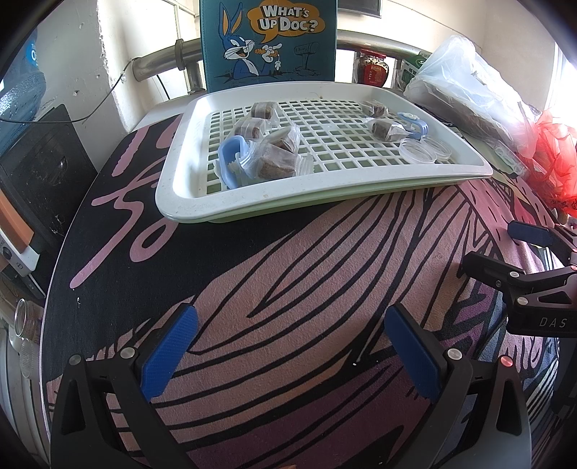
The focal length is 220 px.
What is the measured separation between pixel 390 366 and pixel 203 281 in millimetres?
116

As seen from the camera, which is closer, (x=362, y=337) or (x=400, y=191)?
(x=362, y=337)

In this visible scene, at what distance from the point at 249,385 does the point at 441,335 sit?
0.365 feet

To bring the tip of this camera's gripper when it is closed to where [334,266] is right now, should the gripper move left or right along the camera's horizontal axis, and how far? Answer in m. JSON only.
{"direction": "right", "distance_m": 0.027}

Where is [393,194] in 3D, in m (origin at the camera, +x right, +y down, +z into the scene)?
(0.088, -0.040, 0.171)

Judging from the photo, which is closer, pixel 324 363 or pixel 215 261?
pixel 324 363

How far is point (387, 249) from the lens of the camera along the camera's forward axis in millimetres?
138

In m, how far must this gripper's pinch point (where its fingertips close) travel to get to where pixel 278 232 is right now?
0.045

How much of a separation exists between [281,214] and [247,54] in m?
0.367

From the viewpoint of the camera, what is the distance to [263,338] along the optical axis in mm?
106

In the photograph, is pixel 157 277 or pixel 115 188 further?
pixel 115 188

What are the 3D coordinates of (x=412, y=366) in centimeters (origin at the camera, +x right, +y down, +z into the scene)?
(5.0, 5.1, 7.1)

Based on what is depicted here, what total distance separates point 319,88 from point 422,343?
343mm

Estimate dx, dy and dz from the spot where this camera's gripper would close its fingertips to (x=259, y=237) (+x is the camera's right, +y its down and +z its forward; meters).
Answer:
(-0.020, -0.038, 0.013)

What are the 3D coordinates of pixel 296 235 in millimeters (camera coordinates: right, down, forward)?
(5, -4, 145)

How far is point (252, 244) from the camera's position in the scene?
14.0 cm

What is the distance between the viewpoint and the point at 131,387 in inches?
1.70

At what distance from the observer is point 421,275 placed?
12.6 centimetres

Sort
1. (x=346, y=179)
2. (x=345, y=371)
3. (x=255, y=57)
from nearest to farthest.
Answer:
(x=345, y=371), (x=346, y=179), (x=255, y=57)

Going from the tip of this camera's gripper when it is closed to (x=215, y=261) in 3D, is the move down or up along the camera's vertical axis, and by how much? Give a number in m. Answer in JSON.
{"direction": "up", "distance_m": 0.023}

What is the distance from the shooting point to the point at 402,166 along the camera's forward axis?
13.2 cm

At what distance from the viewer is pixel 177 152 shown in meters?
0.148

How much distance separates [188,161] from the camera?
15.6 centimetres

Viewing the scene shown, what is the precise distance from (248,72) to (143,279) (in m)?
0.403

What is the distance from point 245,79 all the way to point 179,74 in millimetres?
374

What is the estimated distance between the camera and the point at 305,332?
108mm

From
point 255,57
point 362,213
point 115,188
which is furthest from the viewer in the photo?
point 255,57
